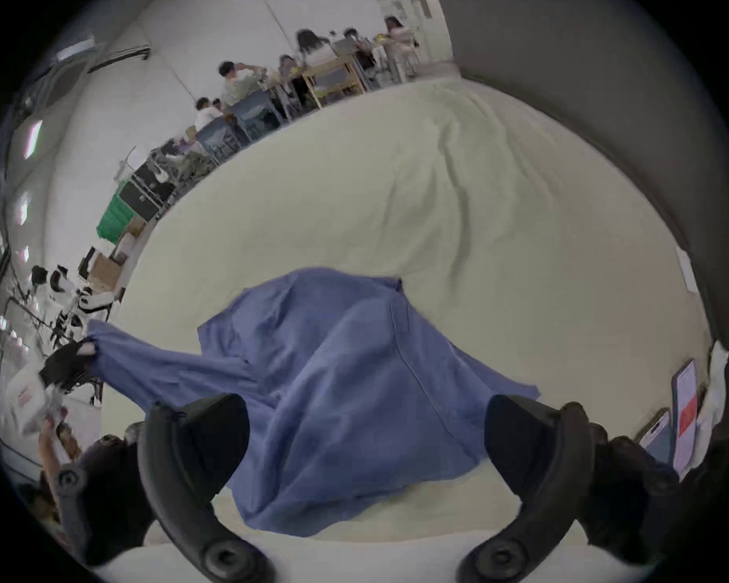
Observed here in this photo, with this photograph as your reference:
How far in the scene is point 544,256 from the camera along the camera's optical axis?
0.194 m

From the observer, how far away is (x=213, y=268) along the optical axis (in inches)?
15.44

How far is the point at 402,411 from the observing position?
0.170 m

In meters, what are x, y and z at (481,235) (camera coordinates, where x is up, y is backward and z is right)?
(0.064, -0.232, 0.135)

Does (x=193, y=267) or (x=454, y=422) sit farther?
(x=193, y=267)

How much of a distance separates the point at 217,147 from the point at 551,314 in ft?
12.918

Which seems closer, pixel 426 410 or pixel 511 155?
pixel 426 410

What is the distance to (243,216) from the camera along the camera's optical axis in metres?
0.448

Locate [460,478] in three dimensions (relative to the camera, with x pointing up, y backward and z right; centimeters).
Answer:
(-15.9, -13.6, 8.2)

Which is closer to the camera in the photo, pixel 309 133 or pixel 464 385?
pixel 464 385

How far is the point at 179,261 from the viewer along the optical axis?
49.3 cm

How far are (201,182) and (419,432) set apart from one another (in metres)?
1.382

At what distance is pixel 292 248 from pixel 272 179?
0.303 metres

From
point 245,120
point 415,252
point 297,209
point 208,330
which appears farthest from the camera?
point 245,120

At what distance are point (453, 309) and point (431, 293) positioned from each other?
0.029 metres

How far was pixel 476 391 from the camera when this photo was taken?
0.535 feet

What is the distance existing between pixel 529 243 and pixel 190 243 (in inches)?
29.99

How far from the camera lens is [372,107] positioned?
1.844 feet

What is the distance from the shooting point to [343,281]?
25.2cm

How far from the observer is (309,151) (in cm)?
50.5

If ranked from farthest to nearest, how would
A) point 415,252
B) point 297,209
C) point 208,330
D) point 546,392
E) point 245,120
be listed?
1. point 245,120
2. point 297,209
3. point 208,330
4. point 415,252
5. point 546,392

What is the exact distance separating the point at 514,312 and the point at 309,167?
1.577 feet

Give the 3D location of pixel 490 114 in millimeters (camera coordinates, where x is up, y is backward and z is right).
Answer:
(407, -356, 289)
